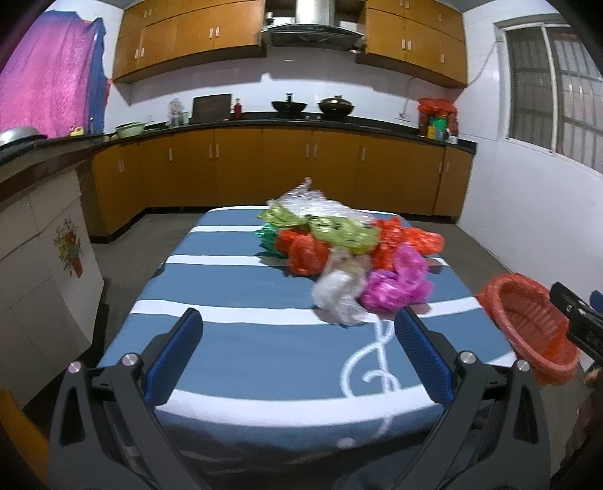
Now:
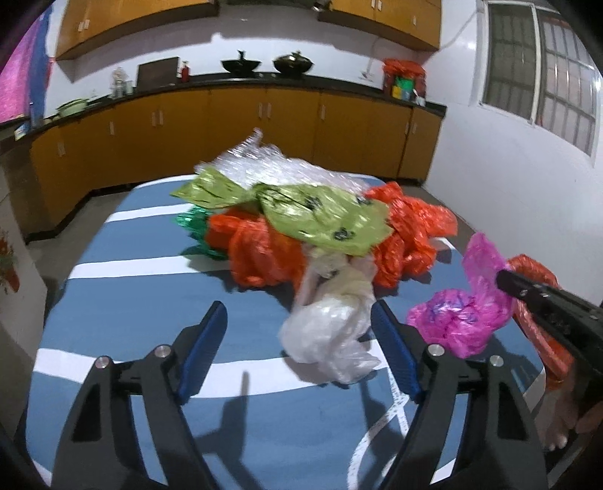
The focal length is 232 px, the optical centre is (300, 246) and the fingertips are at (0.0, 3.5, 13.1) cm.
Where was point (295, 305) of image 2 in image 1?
[320, 277]
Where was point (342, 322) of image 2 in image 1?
[342, 282]
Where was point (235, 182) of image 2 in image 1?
[294, 213]
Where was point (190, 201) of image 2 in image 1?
[266, 222]
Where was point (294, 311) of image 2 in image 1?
[321, 278]
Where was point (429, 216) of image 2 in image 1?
[423, 239]
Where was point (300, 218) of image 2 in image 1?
[330, 233]
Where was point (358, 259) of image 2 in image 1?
[359, 256]
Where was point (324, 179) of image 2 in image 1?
[346, 214]
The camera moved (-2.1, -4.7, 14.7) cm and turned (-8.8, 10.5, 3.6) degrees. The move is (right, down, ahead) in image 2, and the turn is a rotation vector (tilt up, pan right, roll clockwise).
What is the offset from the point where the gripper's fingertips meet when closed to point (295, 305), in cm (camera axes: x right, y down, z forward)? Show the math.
Match in image 1: (320, 277)
Lens distortion: small
Without the rotation = (320, 277) rotated by (8.8, -10.5, -3.6) degrees = (278, 241)
Parallax in y = 241 − 305 = -64 px
Pixels from centre = 241 − 246 = -5 px
Depth = (focal length × move down − pixels from centre × move ahead) ÷ parallax = (232 × (-4.7) − (-5) × 14.7) ÷ (-64) = (-1090.4 − (-73.5)) ÷ (-64) = -1016.9 ÷ (-64) = 15.9 cm
Right of the camera ≈ -0.4 cm
Down from the camera ≈ 4.2 cm
From the fingertips = (right, down, depth) − fingertips = (-0.4, 4.2, 15.9) − (0.0, 3.5, 13.1) = (-0.4, 0.7, 2.8) cm
Is that point where the fingertips would close? no
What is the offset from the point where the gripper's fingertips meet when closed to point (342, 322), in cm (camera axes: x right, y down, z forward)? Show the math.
Match in image 1: (342, 282)
Lens distortion: small
Without the rotation = (342, 282) rotated by (8.8, -10.5, -3.6) degrees = (300, 244)
Parallax in y = 244 − 322 = -78 px
Pixels from centre = 244 − 246 = -2 px
Depth = (focal length × move down − pixels from centre × move ahead) ÷ parallax = (232 × (-4.7) − (-2) × 14.7) ÷ (-78) = (-1090.4 − (-29.4)) ÷ (-78) = -1061 ÷ (-78) = 13.6 cm
Right of the camera ≈ 2.5 cm
Down from the camera ≈ 4.7 cm
From the fingertips = (right, down, depth) − fingertips = (2.5, 4.7, 13.6) − (0.0, 3.5, 13.1) = (2.5, 1.2, 0.5) cm
Is that point where the fingertips would close? maybe
